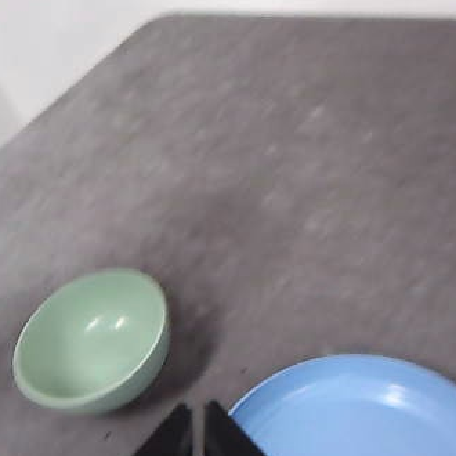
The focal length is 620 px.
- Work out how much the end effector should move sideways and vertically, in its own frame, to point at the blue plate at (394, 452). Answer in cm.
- Move 13.4 centimeters right and 19.2 centimeters down.
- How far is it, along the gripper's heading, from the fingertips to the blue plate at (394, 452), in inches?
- Around 9.6 inches to go.
